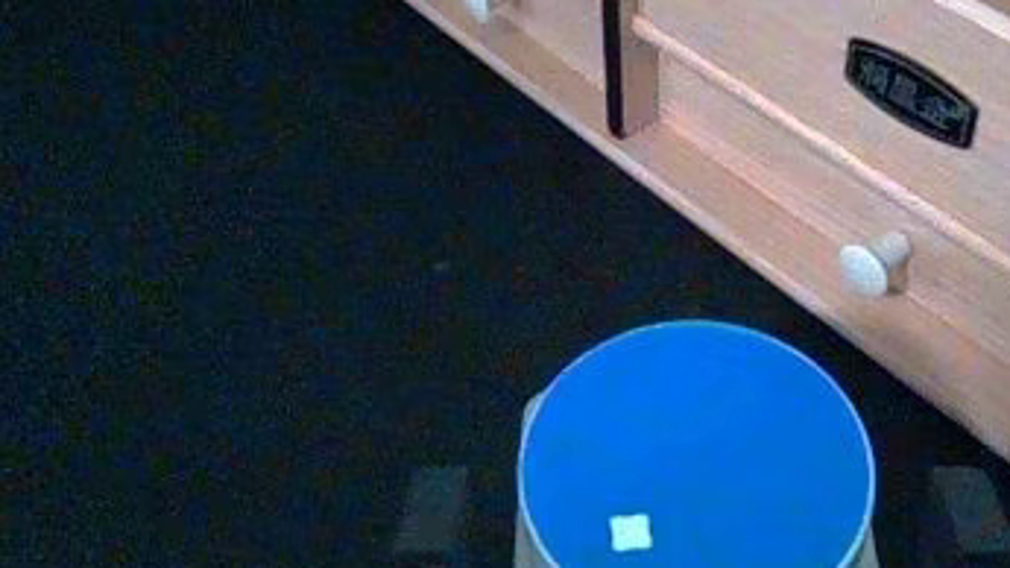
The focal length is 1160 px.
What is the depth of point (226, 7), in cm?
35.7
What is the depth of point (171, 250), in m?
0.28
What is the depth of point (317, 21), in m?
0.35
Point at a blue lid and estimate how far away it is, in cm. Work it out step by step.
Pixel: (695, 478)
Endpoints: (519, 477), (873, 477)
Apparent size = 873 - 519 = 354 px
True size ≈ 5.3 cm
Distance from the camera = focal length × true size / apparent size = 1160 × 5.3 / 354 = 17.4 cm
